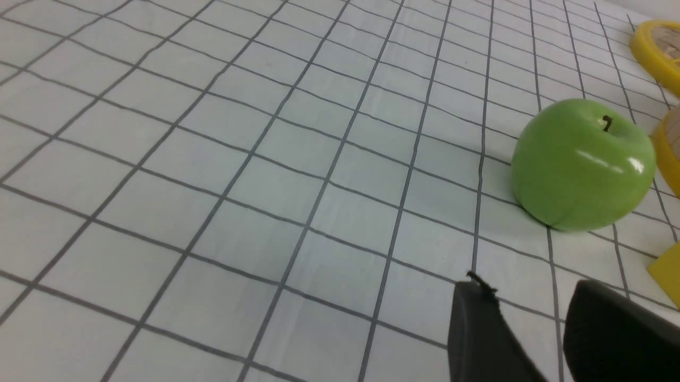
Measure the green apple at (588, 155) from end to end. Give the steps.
Real size ~ 7.8 cm
Edges: (546, 224), (615, 112)
Size in the image = sqrt((615 - 546)**2 + (224 - 112)**2) = 132 px
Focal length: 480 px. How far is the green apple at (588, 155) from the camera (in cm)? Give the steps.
Distance from the camera = focal length * real size / size in the image = 480 * 7.8 / 132 = 28.4 cm
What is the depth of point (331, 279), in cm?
24.3
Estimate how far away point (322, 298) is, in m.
0.23
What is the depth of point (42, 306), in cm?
20.0
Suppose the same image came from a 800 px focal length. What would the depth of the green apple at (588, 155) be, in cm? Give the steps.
Distance from the camera = focal length * real size / size in the image = 800 * 7.8 / 132 = 47.3 cm
